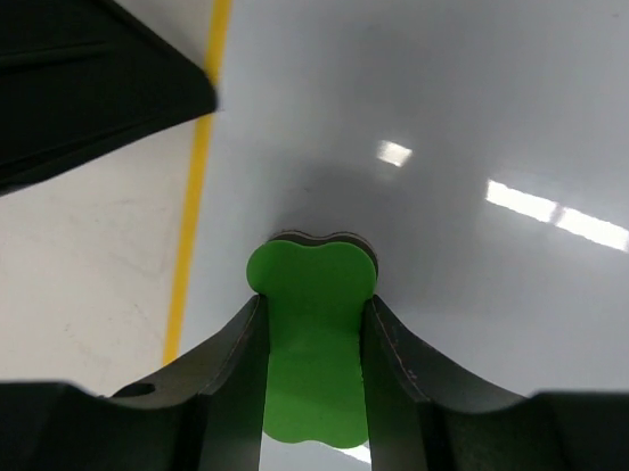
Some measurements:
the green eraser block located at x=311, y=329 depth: 5.8 inches.
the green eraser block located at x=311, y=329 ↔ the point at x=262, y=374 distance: 1.3 inches.
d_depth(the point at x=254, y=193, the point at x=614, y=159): 1.2 inches.
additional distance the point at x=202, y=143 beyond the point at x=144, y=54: 1.3 inches.
